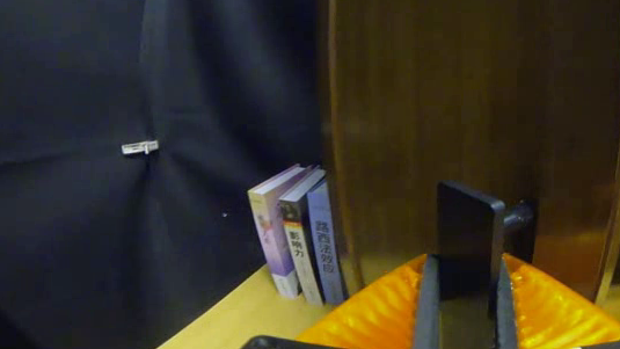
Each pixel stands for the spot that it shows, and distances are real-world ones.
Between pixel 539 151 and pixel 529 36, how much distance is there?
5.3 cm

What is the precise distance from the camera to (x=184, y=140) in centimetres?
98.7

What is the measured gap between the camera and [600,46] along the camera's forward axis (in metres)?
0.082

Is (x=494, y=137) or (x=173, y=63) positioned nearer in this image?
(x=494, y=137)

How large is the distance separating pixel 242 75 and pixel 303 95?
0.168 m

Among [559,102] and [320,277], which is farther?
[320,277]

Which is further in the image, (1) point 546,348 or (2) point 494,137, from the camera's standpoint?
(2) point 494,137

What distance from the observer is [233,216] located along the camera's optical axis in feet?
3.510

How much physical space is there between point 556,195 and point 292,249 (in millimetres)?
534

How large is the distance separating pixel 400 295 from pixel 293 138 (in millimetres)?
794

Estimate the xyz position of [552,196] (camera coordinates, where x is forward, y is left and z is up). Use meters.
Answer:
(0.120, -0.090, -0.014)

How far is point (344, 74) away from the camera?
31.8 cm

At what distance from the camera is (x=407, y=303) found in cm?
11.2

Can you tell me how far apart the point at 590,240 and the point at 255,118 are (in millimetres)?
860

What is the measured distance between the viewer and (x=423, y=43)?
0.621 feet

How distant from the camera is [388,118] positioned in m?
0.252

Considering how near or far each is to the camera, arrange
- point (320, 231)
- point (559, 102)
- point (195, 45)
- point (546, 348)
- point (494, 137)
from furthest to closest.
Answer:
point (195, 45) > point (320, 231) > point (494, 137) > point (559, 102) > point (546, 348)

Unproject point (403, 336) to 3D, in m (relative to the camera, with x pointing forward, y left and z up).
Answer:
(0.093, -0.020, -0.052)

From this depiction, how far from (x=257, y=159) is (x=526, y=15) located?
0.877 m

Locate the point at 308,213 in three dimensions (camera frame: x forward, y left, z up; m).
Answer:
(0.586, 0.005, -0.070)

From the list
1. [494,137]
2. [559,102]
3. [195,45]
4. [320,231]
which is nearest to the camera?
[559,102]

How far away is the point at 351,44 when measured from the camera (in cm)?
29.1

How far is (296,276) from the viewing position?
685mm
